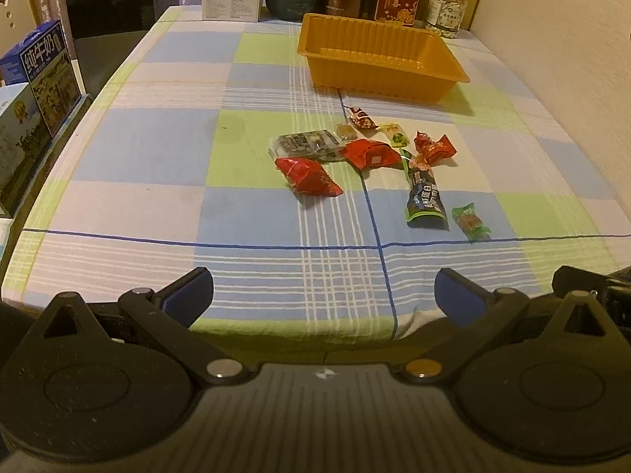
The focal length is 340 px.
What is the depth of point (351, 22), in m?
0.601
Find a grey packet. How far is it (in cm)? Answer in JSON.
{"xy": [304, 145], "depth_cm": 38.3}
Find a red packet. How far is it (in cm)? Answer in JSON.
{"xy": [308, 175], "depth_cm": 33.3}
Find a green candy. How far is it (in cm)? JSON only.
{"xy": [470, 222], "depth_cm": 34.3}
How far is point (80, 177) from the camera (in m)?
0.324
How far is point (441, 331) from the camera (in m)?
0.288
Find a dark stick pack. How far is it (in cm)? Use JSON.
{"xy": [426, 198], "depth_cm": 35.8}
